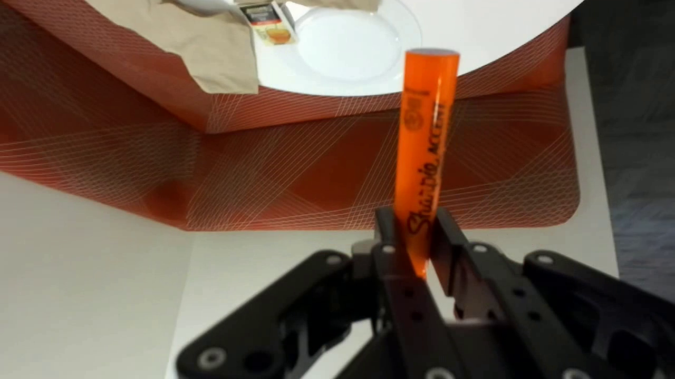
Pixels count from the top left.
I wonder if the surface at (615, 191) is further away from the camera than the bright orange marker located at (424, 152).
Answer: Yes
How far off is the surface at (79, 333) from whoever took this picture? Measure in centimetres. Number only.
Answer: 126.9
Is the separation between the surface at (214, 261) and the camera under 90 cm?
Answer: No
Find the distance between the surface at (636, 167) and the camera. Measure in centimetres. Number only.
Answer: 153.8
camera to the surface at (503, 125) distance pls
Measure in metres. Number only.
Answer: 1.079
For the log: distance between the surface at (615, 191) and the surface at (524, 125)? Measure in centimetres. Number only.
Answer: 94.6
